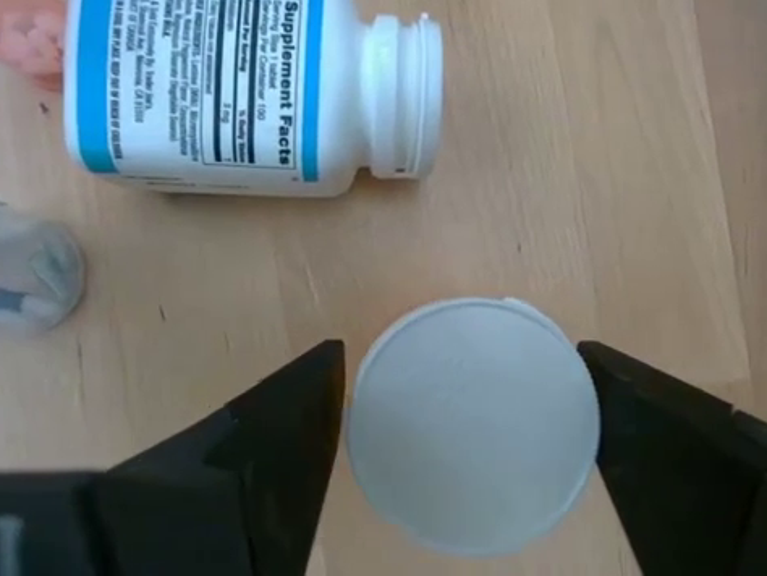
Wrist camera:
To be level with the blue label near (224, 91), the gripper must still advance 2.6 centimetres.
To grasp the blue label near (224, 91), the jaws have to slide left.
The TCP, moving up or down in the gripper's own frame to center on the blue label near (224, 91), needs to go 5.5 centimetres up.
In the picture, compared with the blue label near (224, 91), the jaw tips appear lower.
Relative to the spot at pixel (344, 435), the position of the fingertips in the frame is higher.
